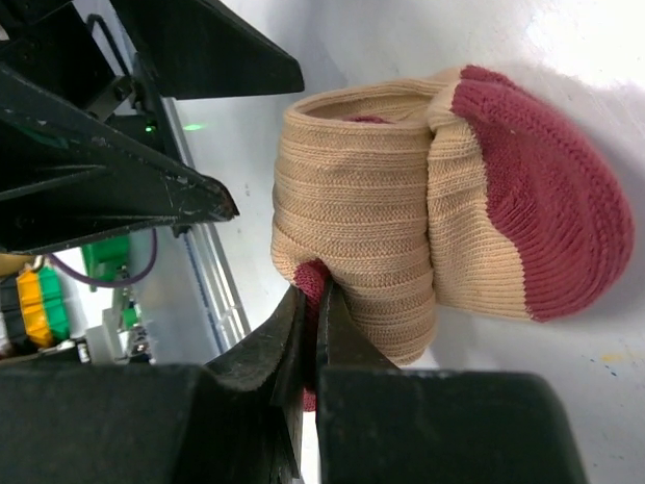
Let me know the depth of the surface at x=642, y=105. about 9.3 cm
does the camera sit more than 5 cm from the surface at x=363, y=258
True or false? true
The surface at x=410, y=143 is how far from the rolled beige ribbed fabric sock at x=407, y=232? about 2.7 cm
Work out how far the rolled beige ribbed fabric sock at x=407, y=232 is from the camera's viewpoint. about 12.6 cm
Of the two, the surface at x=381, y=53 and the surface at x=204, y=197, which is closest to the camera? the surface at x=204, y=197
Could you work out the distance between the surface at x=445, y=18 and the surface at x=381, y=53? about 3.2 cm
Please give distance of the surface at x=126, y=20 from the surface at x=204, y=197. about 10.5 cm
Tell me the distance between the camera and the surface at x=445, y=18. about 13.2 cm
